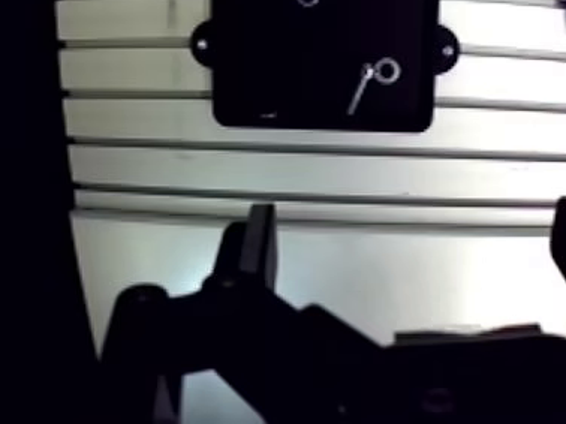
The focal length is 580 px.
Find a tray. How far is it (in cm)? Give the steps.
Position in the image: (267, 56)
Edges: (189, 41), (458, 50)
Apparent span = sqrt((458 - 189)^2 + (50 - 41)^2) = 269 px
True span ≈ 24.4 cm
Depth = focal length * true span / apparent span = 580 * 24.4 / 269 = 52.6 cm
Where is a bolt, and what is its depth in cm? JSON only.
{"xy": [360, 93], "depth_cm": 51.4}
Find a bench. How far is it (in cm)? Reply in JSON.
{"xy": [282, 176], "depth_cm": 55.5}
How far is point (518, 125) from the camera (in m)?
0.525
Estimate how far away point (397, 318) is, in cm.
58.8
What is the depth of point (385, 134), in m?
0.537
